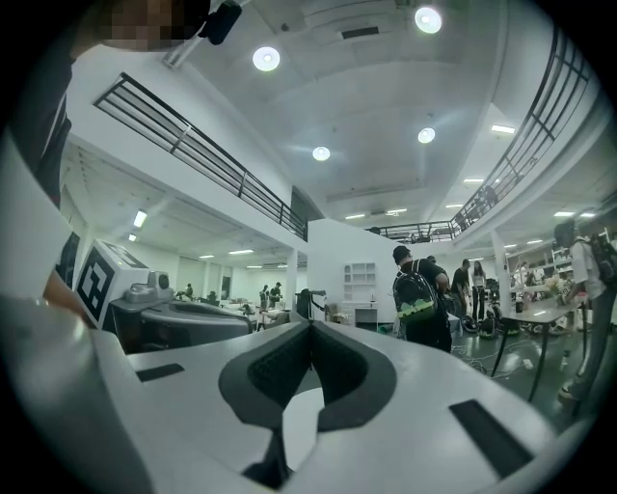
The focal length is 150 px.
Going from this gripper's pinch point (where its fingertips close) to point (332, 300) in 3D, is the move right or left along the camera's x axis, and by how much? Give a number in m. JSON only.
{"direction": "right", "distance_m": 0.925}

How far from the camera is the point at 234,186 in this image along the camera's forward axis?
12.089 ft

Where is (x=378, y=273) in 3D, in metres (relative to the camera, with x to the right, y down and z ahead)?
(2.704, 0.919, 5.430)

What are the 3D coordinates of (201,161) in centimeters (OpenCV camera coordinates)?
(-277.0, -228.1, 292.8)

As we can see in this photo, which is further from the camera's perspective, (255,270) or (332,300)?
(255,270)

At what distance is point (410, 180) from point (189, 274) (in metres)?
15.320

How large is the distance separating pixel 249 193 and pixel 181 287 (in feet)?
25.283

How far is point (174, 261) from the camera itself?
23.102 feet

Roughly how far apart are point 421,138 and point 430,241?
577.3 centimetres

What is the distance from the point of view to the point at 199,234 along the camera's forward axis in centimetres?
498.6

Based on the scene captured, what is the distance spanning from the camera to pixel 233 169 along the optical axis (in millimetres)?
3548

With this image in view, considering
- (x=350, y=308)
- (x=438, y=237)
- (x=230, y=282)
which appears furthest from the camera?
(x=230, y=282)

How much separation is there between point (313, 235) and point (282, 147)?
4511 millimetres

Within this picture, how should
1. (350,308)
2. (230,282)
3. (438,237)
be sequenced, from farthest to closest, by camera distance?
(230,282), (438,237), (350,308)

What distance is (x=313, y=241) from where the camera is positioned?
22.590ft

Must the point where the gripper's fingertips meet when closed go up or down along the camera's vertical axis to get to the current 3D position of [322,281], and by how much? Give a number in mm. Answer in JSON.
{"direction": "down", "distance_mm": 1283}

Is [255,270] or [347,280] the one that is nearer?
[347,280]

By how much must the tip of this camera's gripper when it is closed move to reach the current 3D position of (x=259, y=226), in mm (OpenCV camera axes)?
(-1517, -785, 4206)

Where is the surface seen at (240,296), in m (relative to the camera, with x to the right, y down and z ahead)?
(-5.323, 3.577, 10.402)

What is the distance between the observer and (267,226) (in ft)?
15.221

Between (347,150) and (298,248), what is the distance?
5361 millimetres

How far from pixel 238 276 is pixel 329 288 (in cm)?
782.8

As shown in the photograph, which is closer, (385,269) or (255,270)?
(385,269)

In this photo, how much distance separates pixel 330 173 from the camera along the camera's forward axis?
7.696 metres

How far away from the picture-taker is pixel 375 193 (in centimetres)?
911.1

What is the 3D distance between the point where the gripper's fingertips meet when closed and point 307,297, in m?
4.672

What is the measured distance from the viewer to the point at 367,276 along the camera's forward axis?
5.467m
